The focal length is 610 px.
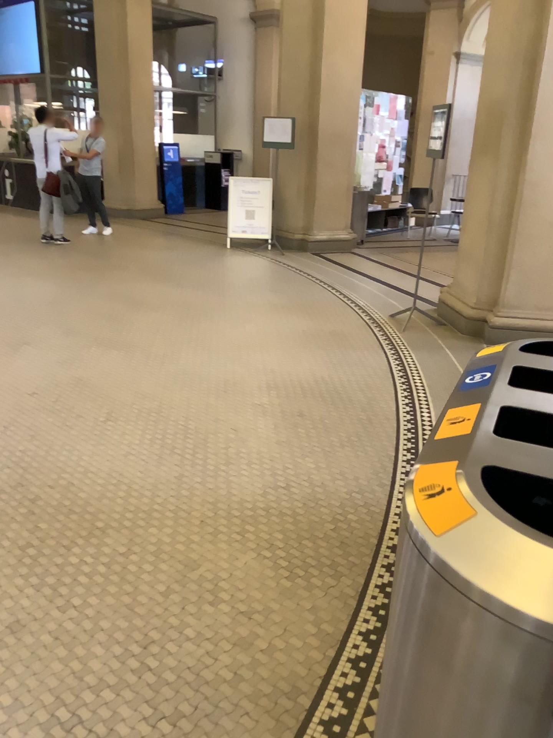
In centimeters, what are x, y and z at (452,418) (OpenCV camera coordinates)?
(33, 10, 116)

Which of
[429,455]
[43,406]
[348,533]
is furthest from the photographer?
[43,406]

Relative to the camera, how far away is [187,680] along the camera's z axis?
1792 millimetres

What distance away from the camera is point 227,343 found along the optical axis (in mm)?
4734

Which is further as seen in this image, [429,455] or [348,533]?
[348,533]

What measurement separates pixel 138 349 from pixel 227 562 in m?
2.55

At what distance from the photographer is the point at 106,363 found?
4250mm

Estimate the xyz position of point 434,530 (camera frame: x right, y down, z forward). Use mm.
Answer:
(221, 230, 858)

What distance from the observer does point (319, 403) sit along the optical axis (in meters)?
3.72

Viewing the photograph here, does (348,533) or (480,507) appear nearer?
(480,507)

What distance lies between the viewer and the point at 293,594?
85.0 inches

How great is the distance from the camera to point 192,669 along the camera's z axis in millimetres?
1833

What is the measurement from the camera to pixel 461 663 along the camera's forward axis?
81cm

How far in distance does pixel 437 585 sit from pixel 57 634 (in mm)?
1546

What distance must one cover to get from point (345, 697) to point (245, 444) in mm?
1602

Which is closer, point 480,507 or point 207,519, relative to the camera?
point 480,507

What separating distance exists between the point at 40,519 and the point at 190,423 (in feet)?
3.50

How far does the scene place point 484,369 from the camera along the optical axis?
1460 millimetres

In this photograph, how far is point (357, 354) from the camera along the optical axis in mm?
4562

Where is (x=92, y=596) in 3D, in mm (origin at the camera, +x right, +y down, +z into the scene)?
(-639, 792, 2100)

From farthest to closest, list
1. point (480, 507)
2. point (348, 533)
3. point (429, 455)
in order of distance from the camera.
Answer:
1. point (348, 533)
2. point (429, 455)
3. point (480, 507)

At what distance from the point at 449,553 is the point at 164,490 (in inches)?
82.7

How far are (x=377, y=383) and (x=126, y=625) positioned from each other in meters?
2.48
